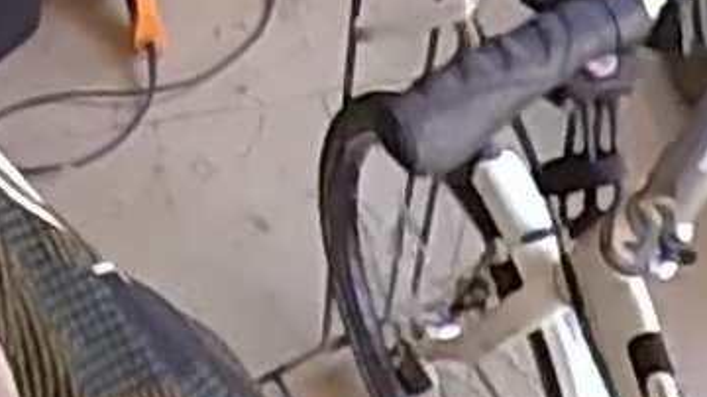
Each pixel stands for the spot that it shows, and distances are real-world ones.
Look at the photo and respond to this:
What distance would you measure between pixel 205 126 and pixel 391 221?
0.442 metres

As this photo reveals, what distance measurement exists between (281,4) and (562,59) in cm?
123.9

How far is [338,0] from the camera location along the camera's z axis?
1897 mm

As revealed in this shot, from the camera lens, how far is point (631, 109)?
112.9 centimetres

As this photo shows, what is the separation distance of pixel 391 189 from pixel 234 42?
0.496 metres

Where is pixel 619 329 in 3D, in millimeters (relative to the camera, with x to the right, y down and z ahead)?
(186, 91, 1072)

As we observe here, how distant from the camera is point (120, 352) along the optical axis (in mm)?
331

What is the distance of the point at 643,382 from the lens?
105.7cm

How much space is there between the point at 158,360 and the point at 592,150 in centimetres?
79.2

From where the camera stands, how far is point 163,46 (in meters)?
1.865

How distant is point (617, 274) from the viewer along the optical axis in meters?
1.065

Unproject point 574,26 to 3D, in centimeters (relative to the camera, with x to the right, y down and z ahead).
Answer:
(10.3, -8.1, 70.4)

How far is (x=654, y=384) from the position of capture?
3.440 feet

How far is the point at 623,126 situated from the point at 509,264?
143mm

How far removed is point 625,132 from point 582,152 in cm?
3.7

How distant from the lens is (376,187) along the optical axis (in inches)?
57.93

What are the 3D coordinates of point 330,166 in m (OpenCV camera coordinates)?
(-0.022, -0.031, 1.424)

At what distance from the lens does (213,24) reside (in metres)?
1.870
